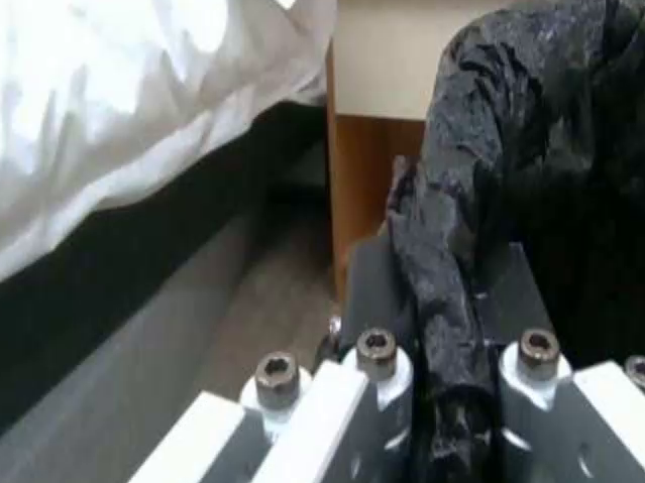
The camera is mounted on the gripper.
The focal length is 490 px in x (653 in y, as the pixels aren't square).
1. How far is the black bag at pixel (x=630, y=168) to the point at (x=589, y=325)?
4.7 centimetres.
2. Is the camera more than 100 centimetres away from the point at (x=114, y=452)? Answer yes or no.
No.
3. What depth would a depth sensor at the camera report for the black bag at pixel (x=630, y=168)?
16.2 centimetres.
